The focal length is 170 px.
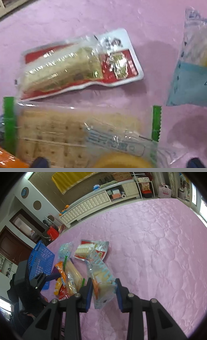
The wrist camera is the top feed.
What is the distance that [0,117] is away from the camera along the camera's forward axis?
0.508 feet

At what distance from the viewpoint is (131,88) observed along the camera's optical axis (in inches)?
7.23

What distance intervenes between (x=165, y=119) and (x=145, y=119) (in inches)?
0.86

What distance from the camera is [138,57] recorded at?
21.1 centimetres

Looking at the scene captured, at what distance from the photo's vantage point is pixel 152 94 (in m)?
0.177

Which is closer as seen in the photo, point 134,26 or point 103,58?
point 103,58

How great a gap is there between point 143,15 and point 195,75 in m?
0.200

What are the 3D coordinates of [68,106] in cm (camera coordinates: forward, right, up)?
(17.4, -3.7, -2.3)

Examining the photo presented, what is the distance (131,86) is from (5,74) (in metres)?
0.174

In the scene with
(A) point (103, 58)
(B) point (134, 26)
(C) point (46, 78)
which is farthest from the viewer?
(B) point (134, 26)

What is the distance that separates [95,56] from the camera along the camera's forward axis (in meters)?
0.207

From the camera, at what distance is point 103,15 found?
27.8cm

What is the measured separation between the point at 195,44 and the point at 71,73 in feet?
0.423

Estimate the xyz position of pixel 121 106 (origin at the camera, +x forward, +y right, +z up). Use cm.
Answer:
(17.1, 1.8, -2.2)

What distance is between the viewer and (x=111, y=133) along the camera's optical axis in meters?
0.102

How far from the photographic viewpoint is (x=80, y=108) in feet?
0.564

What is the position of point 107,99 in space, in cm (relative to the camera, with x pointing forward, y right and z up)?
(17.7, 0.4, -1.6)

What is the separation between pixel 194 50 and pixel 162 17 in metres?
0.193

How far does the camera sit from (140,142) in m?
0.097

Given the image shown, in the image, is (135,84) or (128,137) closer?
(128,137)

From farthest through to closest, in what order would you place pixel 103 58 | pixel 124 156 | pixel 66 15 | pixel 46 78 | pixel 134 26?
pixel 66 15 → pixel 134 26 → pixel 103 58 → pixel 46 78 → pixel 124 156

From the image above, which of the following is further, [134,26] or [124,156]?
[134,26]
